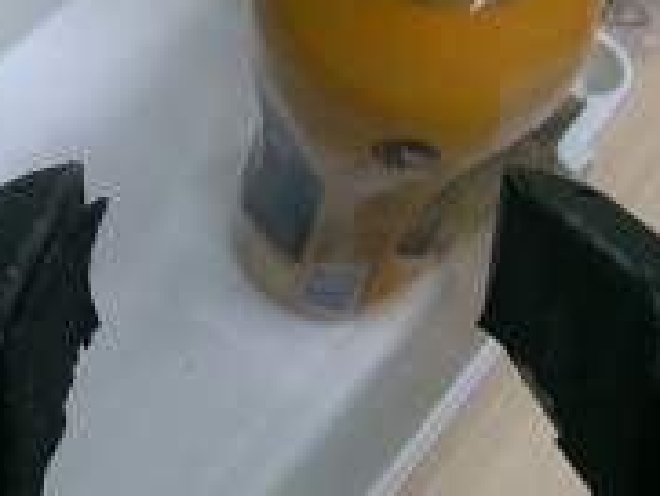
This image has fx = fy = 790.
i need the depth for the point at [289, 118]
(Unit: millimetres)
140 mm
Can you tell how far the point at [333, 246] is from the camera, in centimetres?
19.2 cm
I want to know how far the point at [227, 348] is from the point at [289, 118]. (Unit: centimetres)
11.1 cm
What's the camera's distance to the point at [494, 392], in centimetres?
24.3 cm
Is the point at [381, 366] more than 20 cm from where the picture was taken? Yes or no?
yes
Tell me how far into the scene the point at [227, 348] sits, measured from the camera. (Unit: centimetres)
23.5 cm
